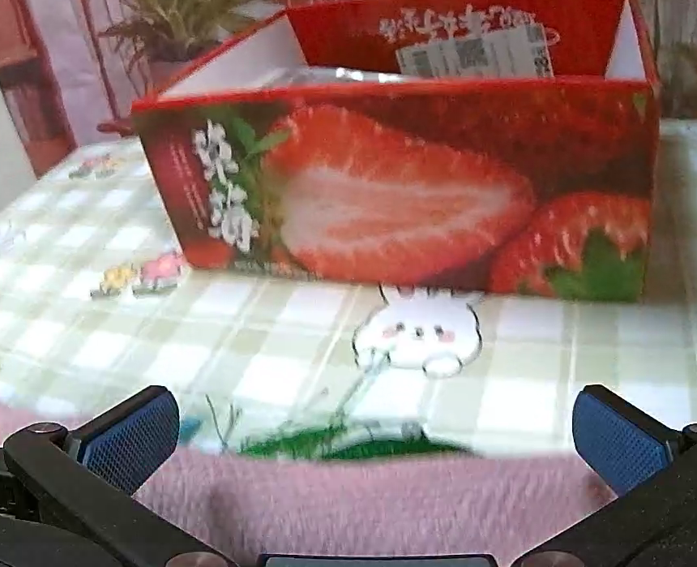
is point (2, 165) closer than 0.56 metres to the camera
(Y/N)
N

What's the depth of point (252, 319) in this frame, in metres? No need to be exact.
0.38 metres

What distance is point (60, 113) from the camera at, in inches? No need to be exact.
37 inches

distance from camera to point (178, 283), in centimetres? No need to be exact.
43 centimetres

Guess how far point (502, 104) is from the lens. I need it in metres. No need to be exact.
0.27 metres

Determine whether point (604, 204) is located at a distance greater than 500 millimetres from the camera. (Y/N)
N

